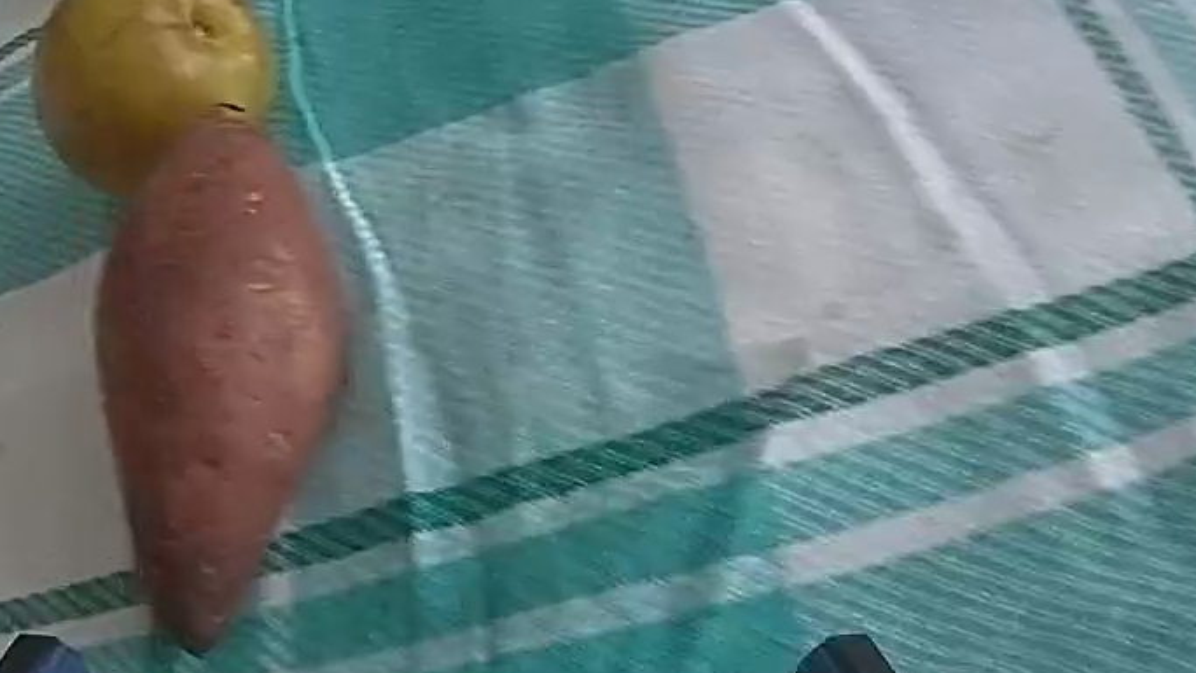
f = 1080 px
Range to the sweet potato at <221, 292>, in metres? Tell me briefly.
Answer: 0.156 metres.
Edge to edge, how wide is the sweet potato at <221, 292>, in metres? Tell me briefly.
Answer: It measures about 0.037 metres.
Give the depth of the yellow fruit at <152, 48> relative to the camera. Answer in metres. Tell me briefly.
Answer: Estimated at 0.186 metres.
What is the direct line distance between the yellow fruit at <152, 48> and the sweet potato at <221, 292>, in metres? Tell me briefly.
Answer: approx 0.060 metres
